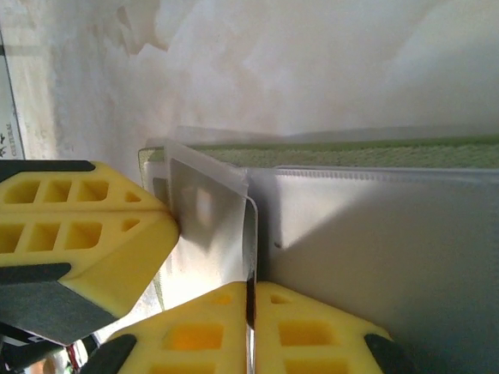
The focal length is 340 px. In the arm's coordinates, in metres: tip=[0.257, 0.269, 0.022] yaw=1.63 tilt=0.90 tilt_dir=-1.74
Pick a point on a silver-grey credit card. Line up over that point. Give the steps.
Silver-grey credit card: pixel (251, 236)
Going straight down, the gripper lands at: (272, 287)
Error right in the image: about -0.006 m
Error up in the image: about 0.015 m
Image right, in the arm's axes = (cos(yaw), sin(yaw)) = (cos(1.63), sin(1.63)) = (-0.059, 0.998)
Image up, in the arm's axes = (-sin(yaw), cos(yaw)) = (-0.998, -0.059)
Move = error right * image right + error up * image up = -0.006 * (-0.059, 0.998) + 0.015 * (-0.998, -0.059) = (-0.015, -0.007) m
Goal = tip + move = (0.257, 0.269) + (-0.015, -0.007) = (0.242, 0.262) m
Distance to move = sqrt((-0.015)^2 + (-0.007)^2) = 0.017 m
Already lined up (within 0.02 m)? 0.017 < 0.02, so yes
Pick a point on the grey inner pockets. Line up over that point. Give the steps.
Grey inner pockets: pixel (403, 244)
Going straight down, the gripper lands at: (272, 287)
Error right in the image: about 0.035 m
Error up in the image: about 0.027 m
Image right, in the arm's axes = (cos(yaw), sin(yaw)) = (cos(1.63), sin(1.63)) = (-0.059, 0.998)
Image up, in the arm's axes = (-sin(yaw), cos(yaw)) = (-0.998, -0.059)
Move = error right * image right + error up * image up = 0.035 * (-0.059, 0.998) + 0.027 * (-0.998, -0.059) = (-0.029, 0.033) m
Goal = tip + move = (0.257, 0.269) + (-0.029, 0.033) = (0.228, 0.302) m
Distance to move = sqrt((-0.029)^2 + 0.033^2) = 0.044 m
Already lined up (within 0.02 m)? 0.044 >= 0.02, so no
